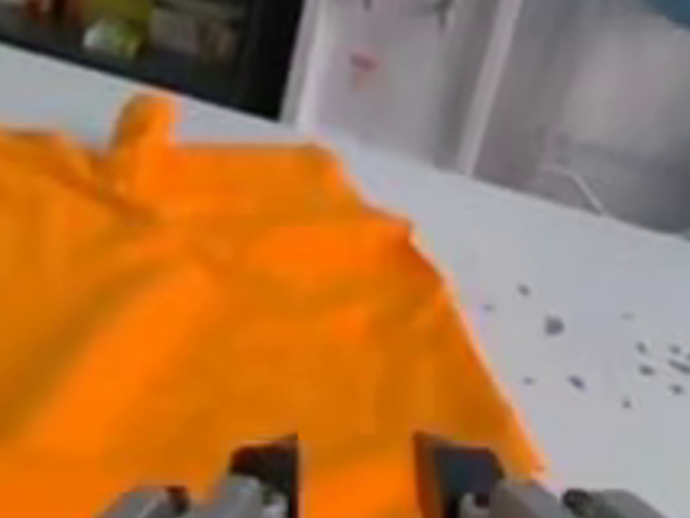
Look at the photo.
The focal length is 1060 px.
[INFO] camera proximity the surface at <121, 4> vs the surface at <497, 37>: the surface at <497, 37>
[INFO] lens-to-surface at <497, 228> distance: 54 centimetres
[INFO] range the surface at <497, 228> to the surface at <503, 140>: 128 centimetres
[INFO] direct distance the surface at <497, 37>–the surface at <655, 487>: 118 centimetres
[INFO] more remote of the surface at <655, 487> and the surface at <503, 140>: the surface at <503, 140>
[INFO] range to the surface at <604, 59>: 181 centimetres
